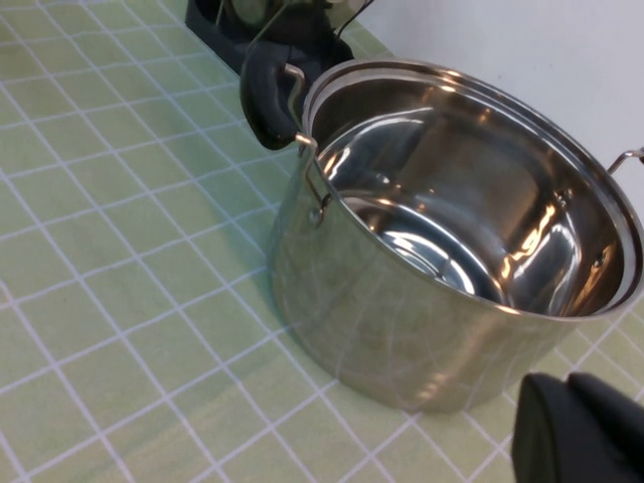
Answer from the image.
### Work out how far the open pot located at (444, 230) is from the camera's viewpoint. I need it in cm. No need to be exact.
52 cm

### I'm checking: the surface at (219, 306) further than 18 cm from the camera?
yes

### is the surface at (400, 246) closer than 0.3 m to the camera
no

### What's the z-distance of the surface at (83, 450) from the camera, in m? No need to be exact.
0.32 m

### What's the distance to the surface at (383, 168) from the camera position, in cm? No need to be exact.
49 cm

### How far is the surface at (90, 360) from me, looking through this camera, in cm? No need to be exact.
35 cm

